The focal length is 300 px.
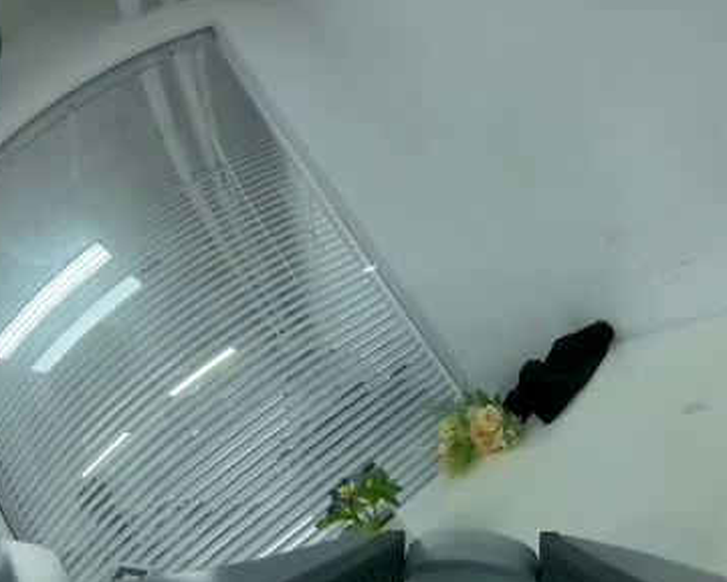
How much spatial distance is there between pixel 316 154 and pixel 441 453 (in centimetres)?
76.8

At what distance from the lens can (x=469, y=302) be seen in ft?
2.231

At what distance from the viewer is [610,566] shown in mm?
39

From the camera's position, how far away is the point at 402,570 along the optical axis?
0.265ft

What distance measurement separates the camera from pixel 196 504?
1.699 ft

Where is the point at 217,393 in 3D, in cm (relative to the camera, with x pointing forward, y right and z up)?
(61.4, -30.7, -18.8)

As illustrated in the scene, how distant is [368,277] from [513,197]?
0.382 meters

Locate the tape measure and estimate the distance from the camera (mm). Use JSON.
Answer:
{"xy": [473, 578], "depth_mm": 70}

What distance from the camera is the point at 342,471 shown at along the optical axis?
56.0 centimetres

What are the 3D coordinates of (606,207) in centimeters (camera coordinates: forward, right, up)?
(44.1, 40.8, 17.9)

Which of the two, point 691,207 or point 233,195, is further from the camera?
point 233,195

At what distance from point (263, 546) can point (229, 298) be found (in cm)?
51.3

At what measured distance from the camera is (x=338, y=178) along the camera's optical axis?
794 mm

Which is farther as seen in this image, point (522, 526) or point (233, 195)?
point (233, 195)

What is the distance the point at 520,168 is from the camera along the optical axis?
0.594 meters

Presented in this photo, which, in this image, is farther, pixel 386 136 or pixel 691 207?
pixel 386 136

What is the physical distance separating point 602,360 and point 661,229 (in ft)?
0.903

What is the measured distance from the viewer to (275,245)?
76.7 centimetres
